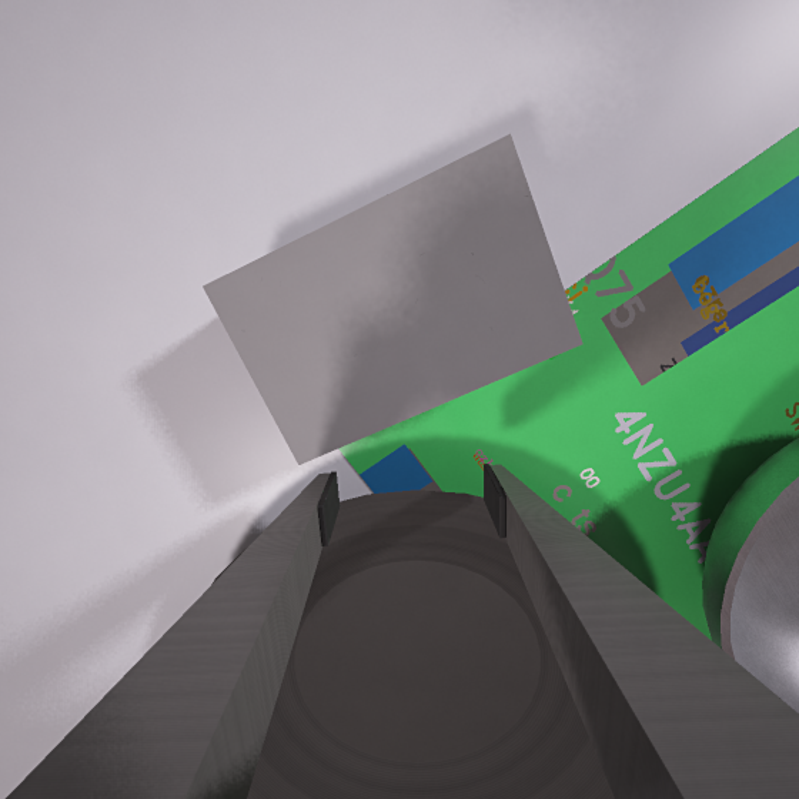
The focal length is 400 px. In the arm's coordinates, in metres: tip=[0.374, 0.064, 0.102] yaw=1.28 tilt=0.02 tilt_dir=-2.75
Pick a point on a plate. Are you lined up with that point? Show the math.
Plate: at (423, 668)
Where the gripper would land: (409, 451)
Error right in the image ≈ 0.001 m
Error up in the image ≈ -0.097 m
Image right, in the arm's axes = (cos(yaw), sin(yaw)) = (cos(1.28), sin(1.28)) = (0.287, 0.958)
Image up, in the arm's axes = (-sin(yaw), cos(yaw)) = (-0.958, 0.287)
Move = error right * image right + error up * image up = 0.001 * (0.287, 0.958) + (-0.097) * (-0.958, 0.287) = (0.093, -0.027) m
Target = tip + move = (0.374, 0.064) + (0.093, -0.027) = (0.467, 0.037) m
Length of the move = sqrt(0.093^2 + (-0.027)^2) = 0.097 m
Lined up (within 0.02 m)? 0.097 >= 0.02, so no
